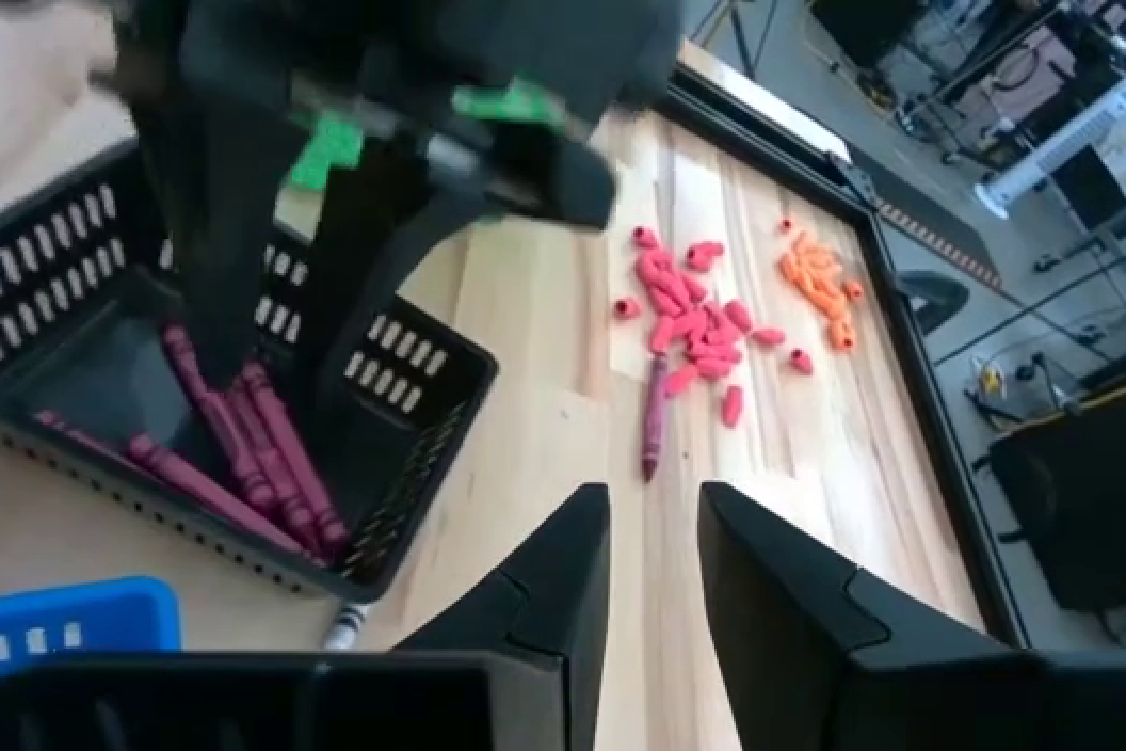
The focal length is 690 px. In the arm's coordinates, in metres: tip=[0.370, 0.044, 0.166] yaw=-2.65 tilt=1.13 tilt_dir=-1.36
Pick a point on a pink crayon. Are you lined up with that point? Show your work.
Pink crayon: pixel (269, 406)
Spot straight below the gripper: (355, 738)
Gap right in the image ≈ -0.061 m
Gap up in the image ≈ 0.110 m
Image right, in the arm's axes = (cos(yaw), sin(yaw)) = (cos(-2.65), sin(-2.65)) = (-0.882, -0.472)
Image up, in the arm's axes = (-sin(yaw), cos(yaw)) = (0.472, -0.882)
Move = gap right · image right + gap up · image up = -0.061 · (-0.882, -0.472) + 0.110 · (0.472, -0.882) = (0.106, -0.068) m
Target = tip + move = (0.370, 0.044) + (0.106, -0.068) = (0.476, -0.024) m
Length of the move = √(0.106² + (-0.068)²) = 0.126 m
Lined up (within 0.02 m)? 0.126 ≥ 0.02, so no
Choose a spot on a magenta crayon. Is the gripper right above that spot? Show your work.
Magenta crayon: pixel (254, 489)
Spot straight below the gripper: (355, 738)
Gap right in the image ≈ -0.056 m
Gap up in the image ≈ 0.074 m
Image right, in the arm's axes = (cos(yaw), sin(yaw)) = (cos(-2.65), sin(-2.65)) = (-0.882, -0.472)
Image up, in the arm's axes = (-sin(yaw), cos(yaw)) = (0.472, -0.882)
Move = gap right · image right + gap up · image up = -0.056 · (-0.882, -0.472) + 0.074 · (0.472, -0.882) = (0.084, -0.039) m
Target = tip + move = (0.370, 0.044) + (0.084, -0.039) = (0.454, 0.005) m
Length of the move = √(0.084² + (-0.039)²) = 0.093 m
Lined up (within 0.02 m)? 0.093 ≥ 0.02, so no
